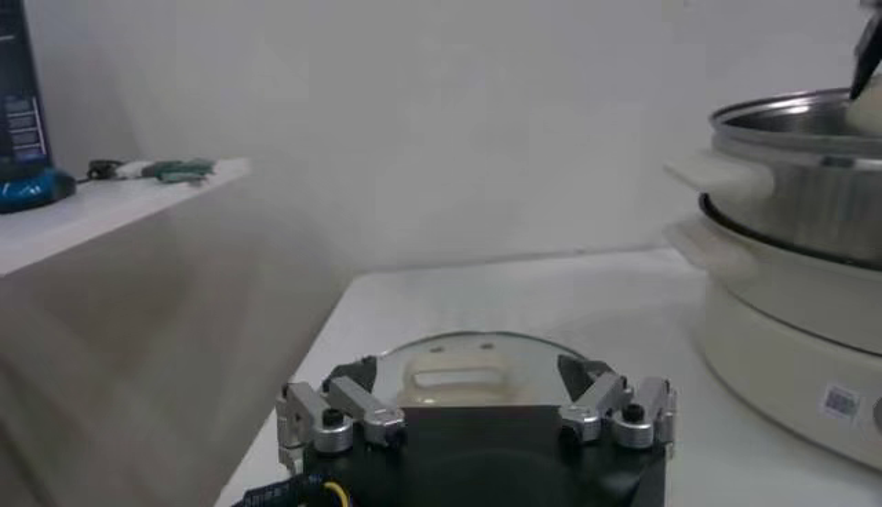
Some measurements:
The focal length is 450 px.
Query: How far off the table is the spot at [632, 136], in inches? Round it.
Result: 7
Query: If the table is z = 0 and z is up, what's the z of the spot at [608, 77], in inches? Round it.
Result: 10
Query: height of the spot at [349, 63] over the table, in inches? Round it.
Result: 12
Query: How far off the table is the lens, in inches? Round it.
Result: 11
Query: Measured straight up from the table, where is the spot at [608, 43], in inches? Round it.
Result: 11
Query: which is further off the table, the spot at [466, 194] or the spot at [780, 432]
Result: spot at [466, 194]
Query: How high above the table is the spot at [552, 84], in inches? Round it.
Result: 10
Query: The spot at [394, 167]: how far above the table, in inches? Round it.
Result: 6
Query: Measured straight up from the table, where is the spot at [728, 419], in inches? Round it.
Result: 0
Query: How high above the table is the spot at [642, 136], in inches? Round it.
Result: 6
